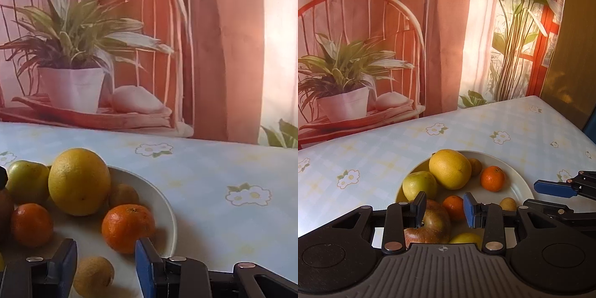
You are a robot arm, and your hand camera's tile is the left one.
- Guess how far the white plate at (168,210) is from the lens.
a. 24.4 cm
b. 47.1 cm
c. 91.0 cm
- a. 24.4 cm
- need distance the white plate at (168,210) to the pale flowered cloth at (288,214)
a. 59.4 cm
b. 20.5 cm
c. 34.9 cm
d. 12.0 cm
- d. 12.0 cm
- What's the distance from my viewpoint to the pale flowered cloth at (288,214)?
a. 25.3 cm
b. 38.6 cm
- a. 25.3 cm
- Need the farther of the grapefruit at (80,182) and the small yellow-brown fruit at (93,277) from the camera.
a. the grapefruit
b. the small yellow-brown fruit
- a. the grapefruit
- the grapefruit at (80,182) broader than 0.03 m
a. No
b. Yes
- b. Yes
